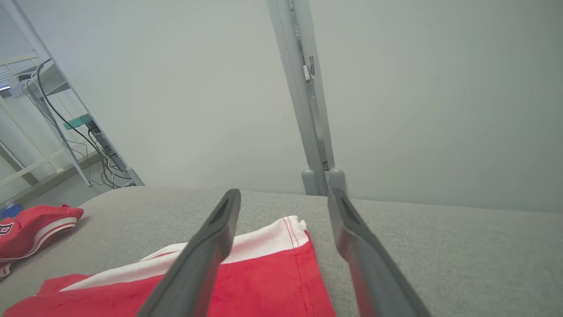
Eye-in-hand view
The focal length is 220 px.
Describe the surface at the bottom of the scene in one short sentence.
It is a flat grey surface with a speckled texture.

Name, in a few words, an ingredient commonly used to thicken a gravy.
Cornflour (cornstarch)

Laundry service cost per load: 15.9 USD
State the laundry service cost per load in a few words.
15.9 USD

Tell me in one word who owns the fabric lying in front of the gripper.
Unknown

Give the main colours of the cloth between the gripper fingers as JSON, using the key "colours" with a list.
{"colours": ["red", "white"]}

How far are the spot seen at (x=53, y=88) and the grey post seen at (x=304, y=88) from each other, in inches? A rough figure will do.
about 53 in

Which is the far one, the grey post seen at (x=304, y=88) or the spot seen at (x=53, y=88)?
the spot seen at (x=53, y=88)

